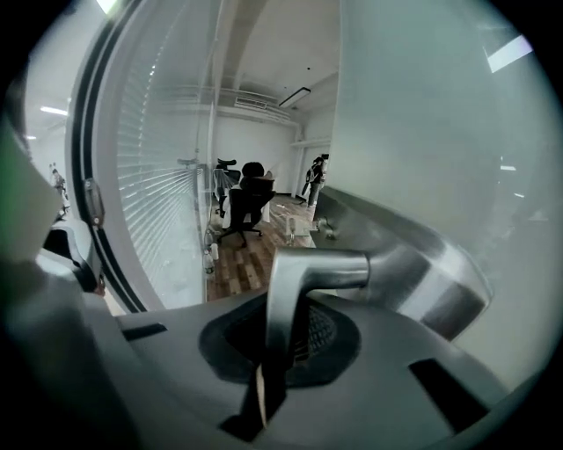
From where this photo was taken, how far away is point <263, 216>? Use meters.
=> Approx. 1.79 meters.
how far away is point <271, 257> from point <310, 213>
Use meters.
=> Approx. 2.22 meters.
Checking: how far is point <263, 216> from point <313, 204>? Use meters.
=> Approx. 2.80 meters.
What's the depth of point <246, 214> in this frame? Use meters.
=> Approx. 1.60 meters.
